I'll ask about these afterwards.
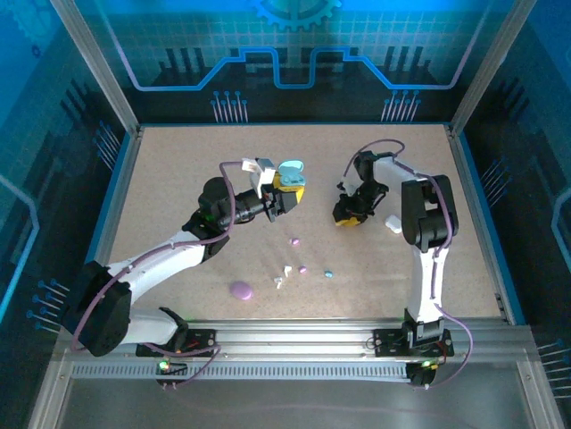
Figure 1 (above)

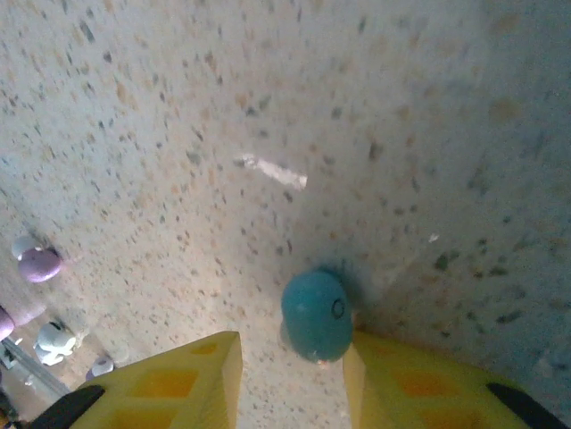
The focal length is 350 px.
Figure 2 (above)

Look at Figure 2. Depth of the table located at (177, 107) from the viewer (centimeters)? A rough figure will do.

8 centimetres

